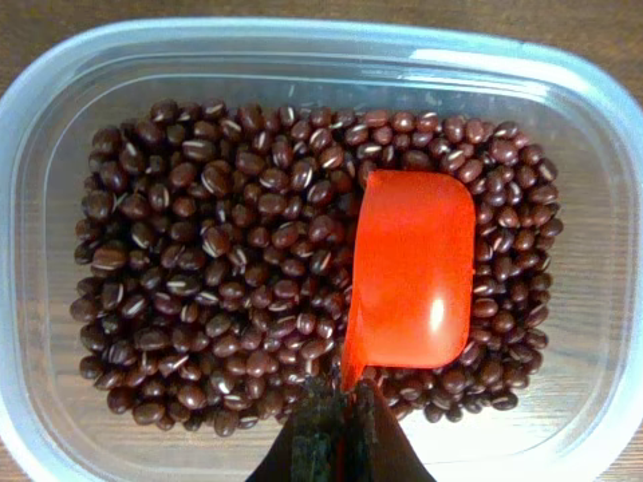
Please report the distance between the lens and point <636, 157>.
roughly 4.0 inches
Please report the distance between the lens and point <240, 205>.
roughly 4.7 inches
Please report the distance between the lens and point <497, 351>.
roughly 5.2 inches
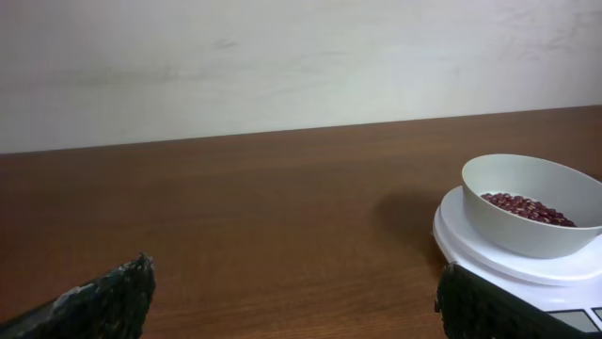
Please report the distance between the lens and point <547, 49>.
roughly 24.0 inches
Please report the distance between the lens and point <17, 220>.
roughly 15.8 inches
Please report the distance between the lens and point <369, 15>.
roughly 21.4 inches
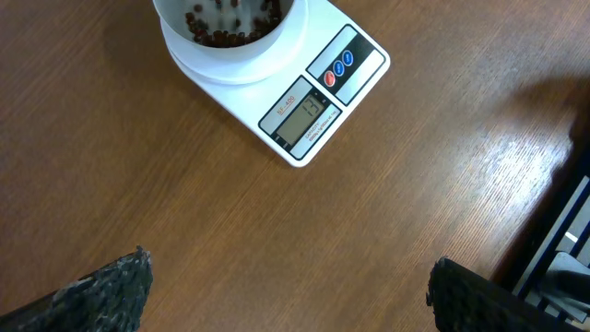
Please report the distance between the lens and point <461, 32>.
roughly 13.0 inches
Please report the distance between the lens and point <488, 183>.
roughly 12.3 inches
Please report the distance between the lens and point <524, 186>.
roughly 12.3 inches
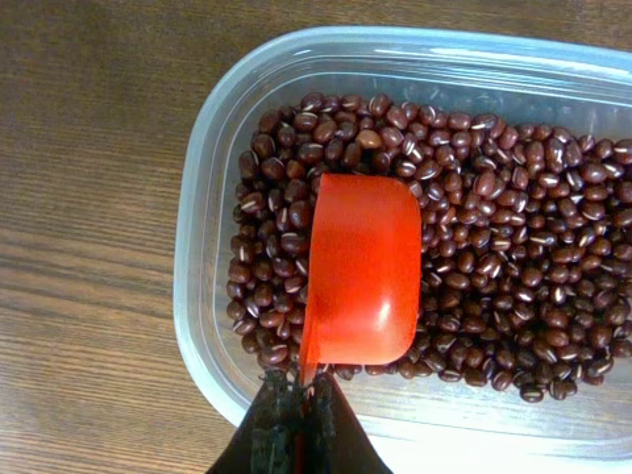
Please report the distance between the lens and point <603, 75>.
roughly 4.3 inches
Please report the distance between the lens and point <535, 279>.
roughly 5.8 inches
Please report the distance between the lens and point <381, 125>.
roughly 5.3 inches
